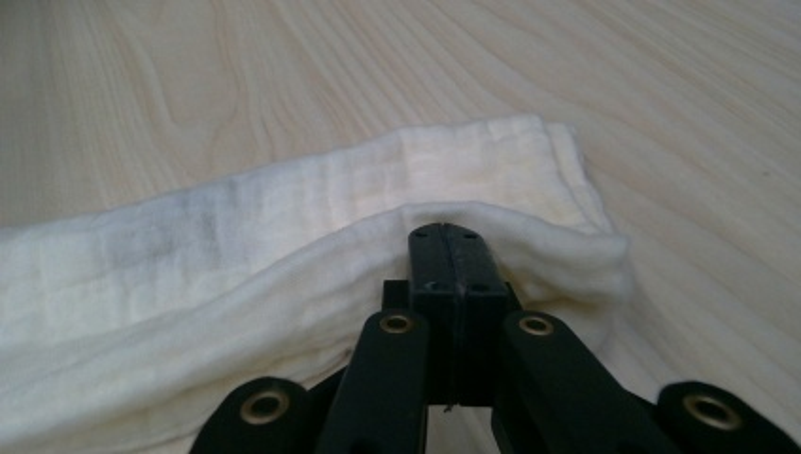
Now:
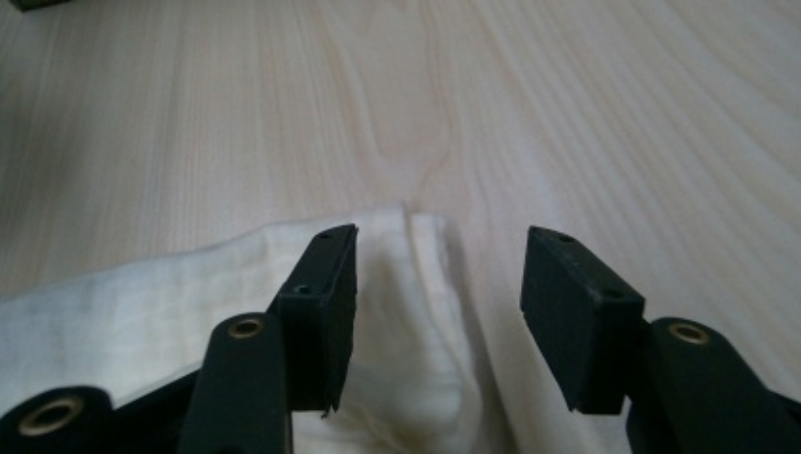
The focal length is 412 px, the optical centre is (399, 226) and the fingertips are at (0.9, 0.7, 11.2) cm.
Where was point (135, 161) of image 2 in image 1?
out of view
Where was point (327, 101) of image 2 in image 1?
[121, 87]
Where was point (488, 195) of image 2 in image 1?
[273, 136]
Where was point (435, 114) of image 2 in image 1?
[224, 80]
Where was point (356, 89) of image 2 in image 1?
[148, 72]
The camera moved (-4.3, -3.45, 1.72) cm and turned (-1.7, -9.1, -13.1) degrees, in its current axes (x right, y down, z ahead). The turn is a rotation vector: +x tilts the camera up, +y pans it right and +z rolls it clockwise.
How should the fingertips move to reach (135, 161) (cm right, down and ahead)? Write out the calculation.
In image 1: out of view, so can't triangulate
Estimated depth ≈ 16.2 cm
Right of the camera = (x - centre x) × depth / focal length = (135 - 399) × 16.2 / 412 = -10.4 cm
Down from the camera = (y - centre y) × depth / focal length = (161 - 226) × 16.2 / 412 = -2.6 cm
Offset = (right, down, depth) - fingertips = (-10.4, -2.6, 16.2) - (0.9, 0.7, 11.2) = (-11.3, -3.3, 5.0) cm
Would the fingertips close on that exact spot? no
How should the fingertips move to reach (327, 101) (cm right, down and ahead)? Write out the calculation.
In image 1: (121, 87)
Lens distortion: small
Corrected for the turn = (121, 87) rotated by (1.7, 9.1, 13.1) degrees = (241, 37)
Shift in x = 241 - 327 = -86 px
Pixels from centre = 241 - 399 = -158 px
Depth = (focal length × move right - pixels from centre × move ahead) / shift = (412 × (-4.3) - (-158) × 1.72) / (-86) = (-1771.6 - (-271.76)) / (-86) = -1499.84 / (-86) = 17.4 cm
Right of the camera = (x - centre x) × depth / focal length = (327 - 399) × 17.4 / 412 = -3.0 cm
Down from the camera = (y - centre y) × depth / focal length = (101 - 226) × 17.4 / 412 = -5.3 cm
Offset = (right, down, depth) - fingertips = (-3.0, -5.3, 17.4) - (0.9, 0.7, 11.2) = (-3.9, -6.0, 6.2) cm
Would the fingertips close on that exact spot? no
